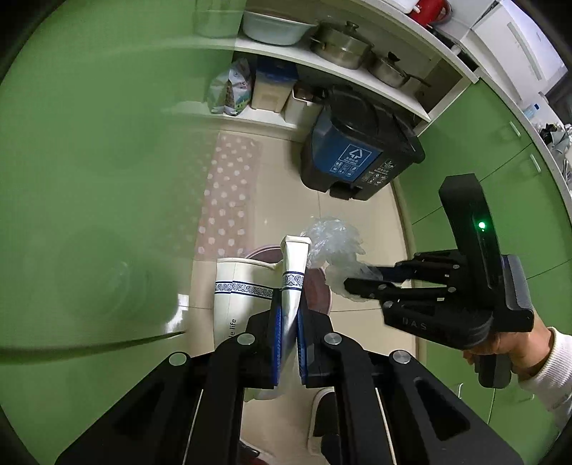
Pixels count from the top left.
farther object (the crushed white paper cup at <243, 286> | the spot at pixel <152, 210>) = The spot at pixel <152, 210>.
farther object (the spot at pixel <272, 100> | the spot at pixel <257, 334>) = The spot at pixel <272, 100>.
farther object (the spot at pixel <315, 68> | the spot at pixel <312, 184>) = The spot at pixel <312, 184>.
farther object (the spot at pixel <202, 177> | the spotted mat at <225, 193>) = The spotted mat at <225, 193>.
